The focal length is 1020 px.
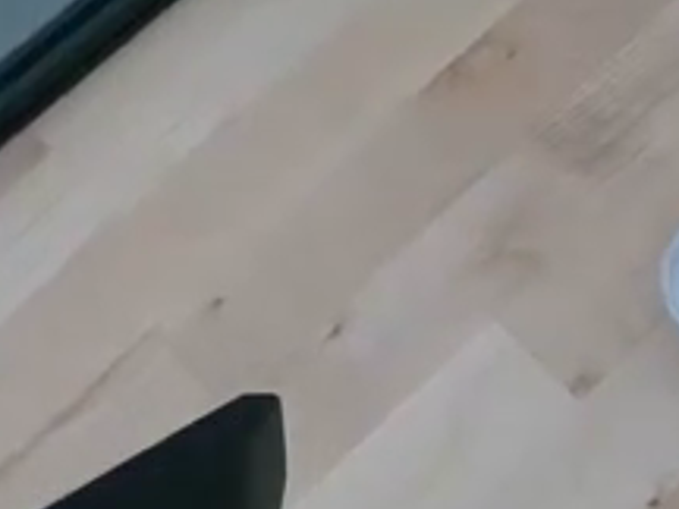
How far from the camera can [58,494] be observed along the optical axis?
1.358 feet

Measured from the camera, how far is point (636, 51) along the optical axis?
41.6 cm

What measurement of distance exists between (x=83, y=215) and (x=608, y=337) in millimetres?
226

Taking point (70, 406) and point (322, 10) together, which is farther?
point (322, 10)

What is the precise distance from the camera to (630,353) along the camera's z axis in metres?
0.379

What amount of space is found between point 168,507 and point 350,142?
359 mm

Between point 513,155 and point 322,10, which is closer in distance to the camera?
point 513,155

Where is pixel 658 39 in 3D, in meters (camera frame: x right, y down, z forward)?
(0.135, -0.091, 0.415)

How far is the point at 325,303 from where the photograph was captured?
1.353ft

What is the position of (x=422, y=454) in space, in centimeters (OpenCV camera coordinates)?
(3.3, 7.6, 38.5)

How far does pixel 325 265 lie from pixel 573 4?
0.154 m

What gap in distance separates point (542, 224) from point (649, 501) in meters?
0.115

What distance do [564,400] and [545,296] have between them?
42mm

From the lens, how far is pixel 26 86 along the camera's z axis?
1.505 feet

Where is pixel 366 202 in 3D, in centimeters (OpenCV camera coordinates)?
(1.2, -2.1, 42.2)

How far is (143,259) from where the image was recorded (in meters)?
0.437

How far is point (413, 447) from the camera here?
0.387 m

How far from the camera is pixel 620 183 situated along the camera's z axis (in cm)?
40.0

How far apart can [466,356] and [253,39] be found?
173mm

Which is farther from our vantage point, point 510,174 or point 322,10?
point 322,10

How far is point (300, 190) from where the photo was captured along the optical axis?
43.0cm
